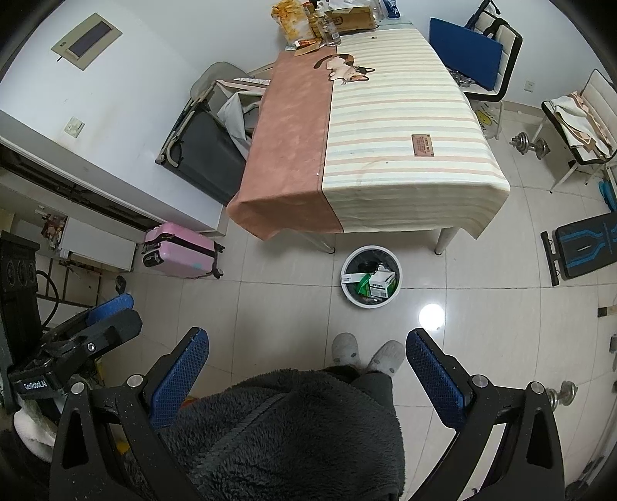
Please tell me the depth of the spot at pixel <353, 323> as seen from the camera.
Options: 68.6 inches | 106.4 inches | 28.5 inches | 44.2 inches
44.2 inches
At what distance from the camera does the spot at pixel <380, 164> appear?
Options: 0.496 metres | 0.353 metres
0.496 metres
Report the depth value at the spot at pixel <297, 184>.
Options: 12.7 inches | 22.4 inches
22.4 inches
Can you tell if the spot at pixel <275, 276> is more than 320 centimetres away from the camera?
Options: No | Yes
No
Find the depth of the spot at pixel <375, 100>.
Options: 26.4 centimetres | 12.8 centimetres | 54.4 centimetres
54.4 centimetres
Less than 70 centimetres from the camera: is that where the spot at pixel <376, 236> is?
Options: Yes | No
No
